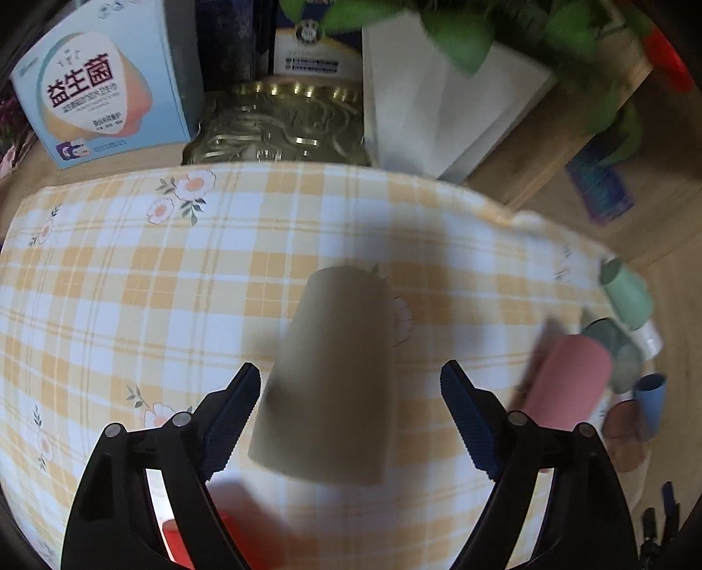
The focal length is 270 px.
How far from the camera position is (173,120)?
0.700ft

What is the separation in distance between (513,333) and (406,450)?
141 mm

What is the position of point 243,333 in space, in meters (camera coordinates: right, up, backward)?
(-0.071, -0.028, -0.169)

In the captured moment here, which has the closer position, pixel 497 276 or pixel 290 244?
pixel 290 244

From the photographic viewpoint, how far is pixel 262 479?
138 millimetres

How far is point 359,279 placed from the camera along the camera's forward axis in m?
0.135

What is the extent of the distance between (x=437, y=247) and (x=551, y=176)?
0.462 ft

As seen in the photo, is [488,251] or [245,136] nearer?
[488,251]

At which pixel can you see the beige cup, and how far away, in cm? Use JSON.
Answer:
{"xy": [334, 373], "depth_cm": 10.8}

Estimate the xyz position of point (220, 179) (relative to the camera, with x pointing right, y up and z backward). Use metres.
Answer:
(-0.114, 0.099, -0.206)

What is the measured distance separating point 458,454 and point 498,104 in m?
0.259

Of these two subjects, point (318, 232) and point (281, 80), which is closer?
point (318, 232)

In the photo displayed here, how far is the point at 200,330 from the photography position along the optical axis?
163 mm

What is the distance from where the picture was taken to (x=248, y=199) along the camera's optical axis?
0.668 feet

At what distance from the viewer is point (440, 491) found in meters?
0.154

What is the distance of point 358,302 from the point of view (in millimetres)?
127

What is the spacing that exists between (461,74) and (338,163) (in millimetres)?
169

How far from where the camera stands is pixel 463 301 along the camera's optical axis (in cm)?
21.1
